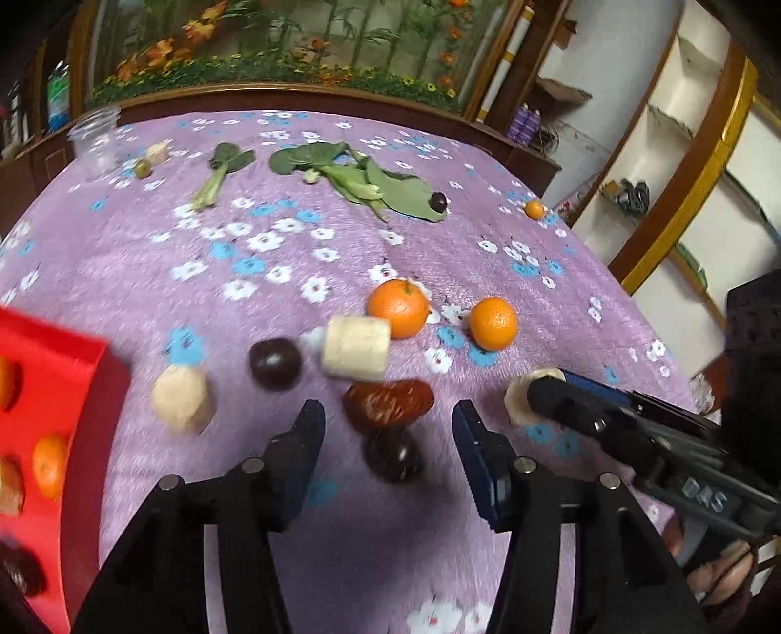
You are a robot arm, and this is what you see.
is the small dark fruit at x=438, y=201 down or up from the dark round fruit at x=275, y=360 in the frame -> up
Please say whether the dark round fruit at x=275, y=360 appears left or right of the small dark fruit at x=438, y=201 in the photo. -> left
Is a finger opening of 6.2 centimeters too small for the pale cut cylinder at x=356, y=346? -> nope
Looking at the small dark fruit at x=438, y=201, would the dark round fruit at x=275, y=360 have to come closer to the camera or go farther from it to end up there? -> farther
